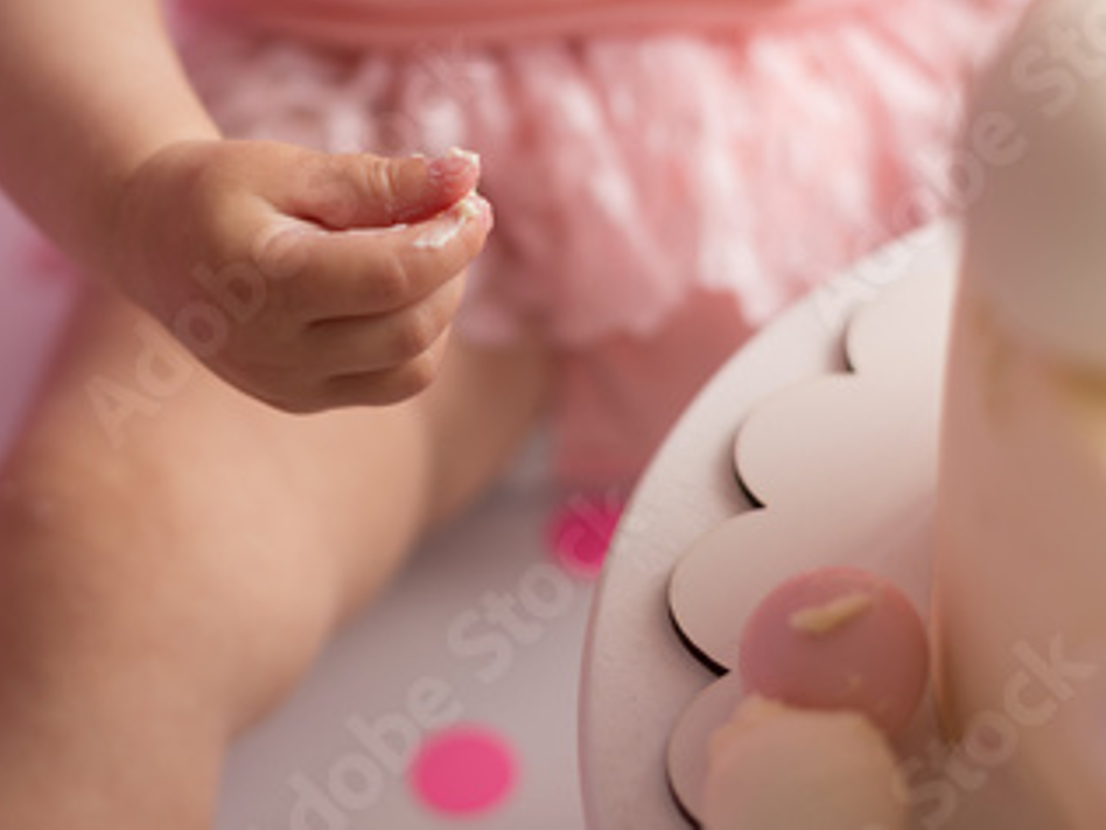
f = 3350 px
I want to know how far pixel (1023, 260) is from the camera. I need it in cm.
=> The camera is 57.6 cm from pixel (1023, 260).
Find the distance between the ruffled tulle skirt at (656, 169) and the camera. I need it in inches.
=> Depth: 34.0 in.
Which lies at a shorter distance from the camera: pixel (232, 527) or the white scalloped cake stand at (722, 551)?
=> Looks like the white scalloped cake stand at (722, 551).
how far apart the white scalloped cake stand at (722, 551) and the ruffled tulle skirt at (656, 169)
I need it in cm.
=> My estimate is 20.6 cm.
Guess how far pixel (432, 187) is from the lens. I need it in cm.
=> 64.8 cm or so.
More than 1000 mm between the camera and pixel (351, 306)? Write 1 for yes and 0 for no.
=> 0
